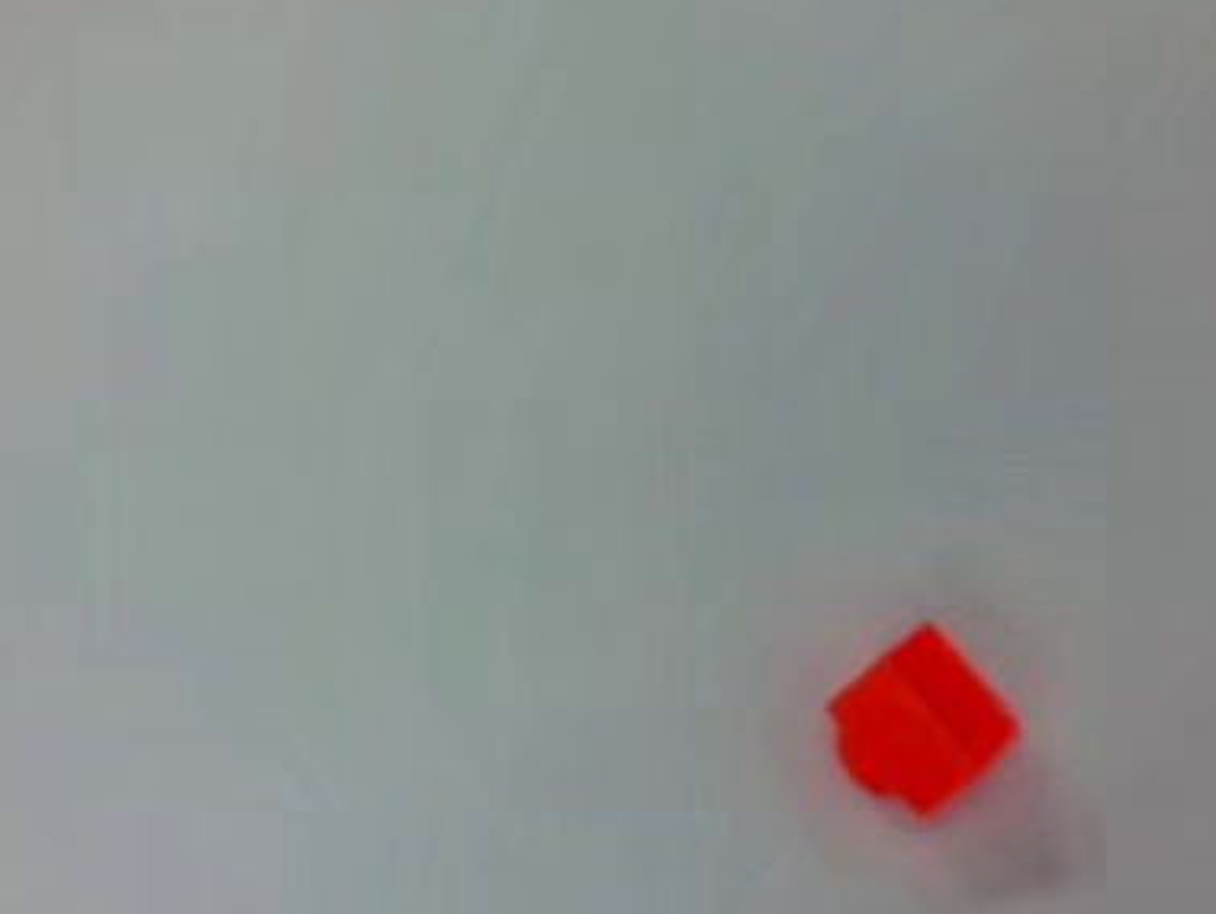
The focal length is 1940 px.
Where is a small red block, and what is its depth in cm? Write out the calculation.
Pixel: (921, 722)
Opposite edges: (854, 778), (979, 676)
Apparent size = √((979 - 854)² + (778 - 676)²) = 161 px
Real size ≈ 1.7 cm
Distance from the camera = focal length × real size / apparent size = 1940 × 1.7 / 161 = 20.5 cm
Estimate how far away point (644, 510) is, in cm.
22.2
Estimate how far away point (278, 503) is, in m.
0.224
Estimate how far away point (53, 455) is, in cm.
22.6
